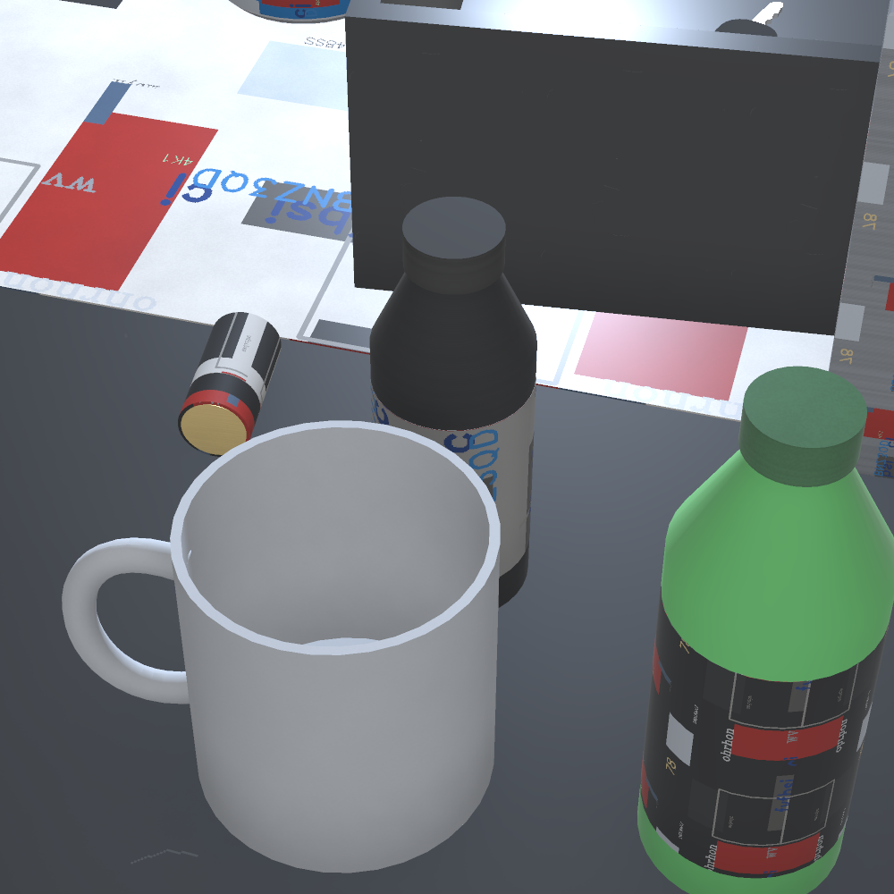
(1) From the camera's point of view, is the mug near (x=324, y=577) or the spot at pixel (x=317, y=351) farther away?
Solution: the spot at pixel (x=317, y=351)
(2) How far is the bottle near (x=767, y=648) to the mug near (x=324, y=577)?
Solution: ~0.173 m
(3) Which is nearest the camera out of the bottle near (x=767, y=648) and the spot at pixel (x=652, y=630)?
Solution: the bottle near (x=767, y=648)
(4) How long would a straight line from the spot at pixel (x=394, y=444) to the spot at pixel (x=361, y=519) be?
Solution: ~0.035 m
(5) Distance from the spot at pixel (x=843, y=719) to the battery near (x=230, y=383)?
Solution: ~0.270 m
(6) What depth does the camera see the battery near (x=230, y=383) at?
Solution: ~0.734 m
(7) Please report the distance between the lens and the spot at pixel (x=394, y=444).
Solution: ~0.614 m
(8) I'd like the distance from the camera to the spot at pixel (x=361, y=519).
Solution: ~0.639 m
